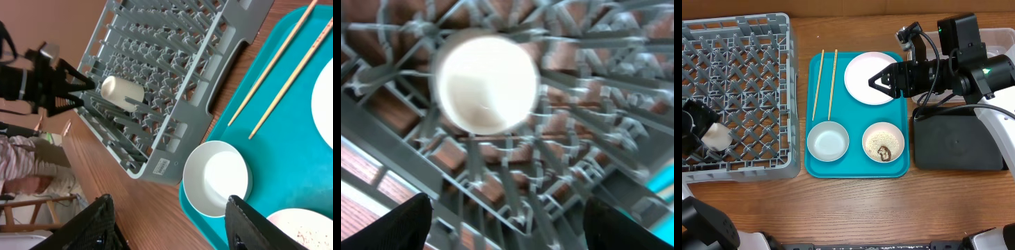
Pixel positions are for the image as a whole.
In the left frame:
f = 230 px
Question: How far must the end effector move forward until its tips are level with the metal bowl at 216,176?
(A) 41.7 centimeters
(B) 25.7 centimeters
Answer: B

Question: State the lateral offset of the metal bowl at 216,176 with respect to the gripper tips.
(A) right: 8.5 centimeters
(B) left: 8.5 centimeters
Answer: A

